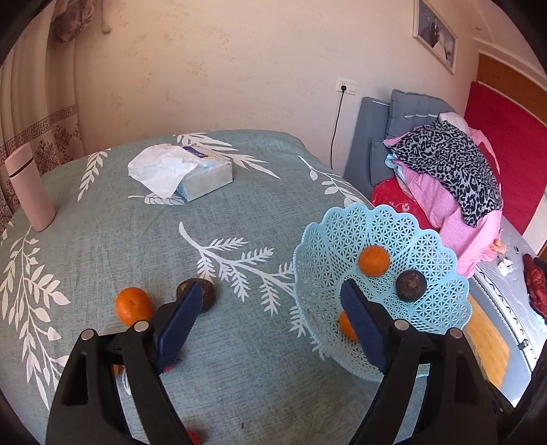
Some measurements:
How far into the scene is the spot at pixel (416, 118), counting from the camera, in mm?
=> 1116 millimetres
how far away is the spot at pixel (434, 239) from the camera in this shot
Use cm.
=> 21.6 centimetres
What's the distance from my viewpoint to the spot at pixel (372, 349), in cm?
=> 6.7 centimetres
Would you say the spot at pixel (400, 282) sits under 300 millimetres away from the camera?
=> yes
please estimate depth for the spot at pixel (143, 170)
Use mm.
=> 278 millimetres
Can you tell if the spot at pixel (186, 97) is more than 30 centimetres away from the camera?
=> yes
